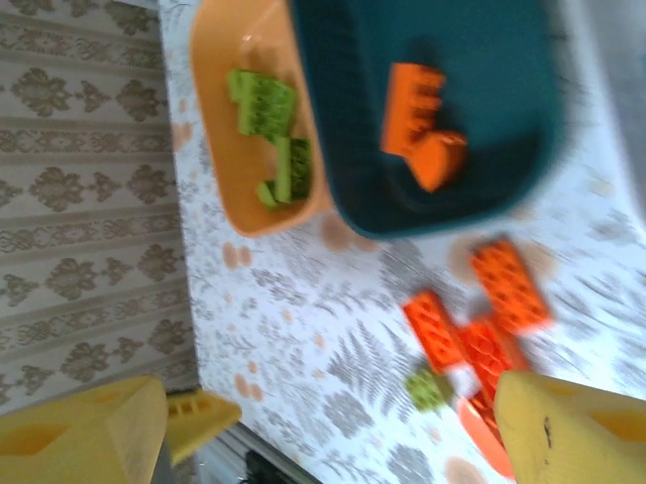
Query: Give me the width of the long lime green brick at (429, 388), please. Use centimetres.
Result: Looks like 3.5 centimetres.
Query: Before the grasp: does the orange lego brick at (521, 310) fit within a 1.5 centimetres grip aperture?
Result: Nope
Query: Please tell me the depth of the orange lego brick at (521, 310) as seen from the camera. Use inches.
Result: Looks like 10.6 inches.
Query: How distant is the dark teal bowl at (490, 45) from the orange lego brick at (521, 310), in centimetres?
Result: Around 18.2 centimetres.
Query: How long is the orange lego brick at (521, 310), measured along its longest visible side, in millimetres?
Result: Estimated 64 millimetres.
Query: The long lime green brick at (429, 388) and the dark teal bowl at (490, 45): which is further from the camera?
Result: It would be the long lime green brick.
